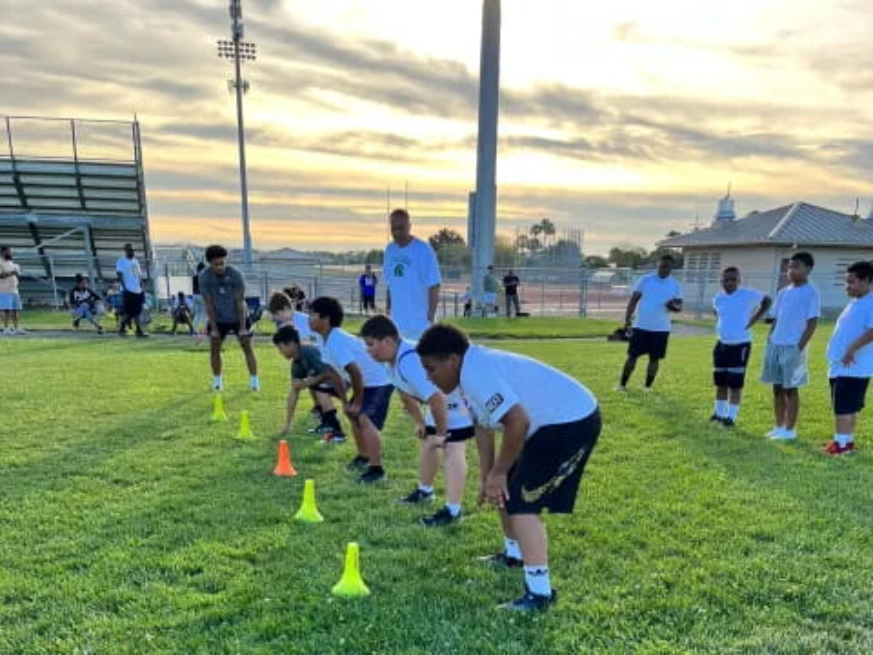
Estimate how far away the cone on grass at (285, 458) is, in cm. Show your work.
Edges: (280, 439), (291, 477)
Physical span ≈ 33.9 cm
Span in pixels = √((291 - 280)² + (477 - 439)²) = 40 px
Focal length ≈ 630 px
Distance from the camera = focal length · physical span / span in pixels = 630 · 33.9 / 40 = 533.9 cm
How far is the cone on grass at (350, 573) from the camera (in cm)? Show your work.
Edges: (350, 542), (349, 597)
Physical span ≈ 30.3 cm
Span in pixels = √((350 - 349)² + (597 - 542)²) = 55 px
Distance from the camera = focal length · physical span / span in pixels = 630 · 30.3 / 55 = 347.1 cm
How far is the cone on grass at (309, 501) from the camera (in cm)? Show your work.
Edges: (308, 479), (308, 523)
Physical span ≈ 31.2 cm
Span in pixels = 523 - 479 = 44 px
Distance from the camera = focal length · physical span / span in pixels = 630 · 31.2 / 44 = 446.7 cm
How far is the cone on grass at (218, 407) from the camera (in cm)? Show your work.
Edges: (218, 392), (218, 421)
Physical span ≈ 34.3 cm
Span in pixels = 421 - 392 = 29 px
Distance from the camera = focal length · physical span / span in pixels = 630 · 34.3 / 29 = 745.1 cm
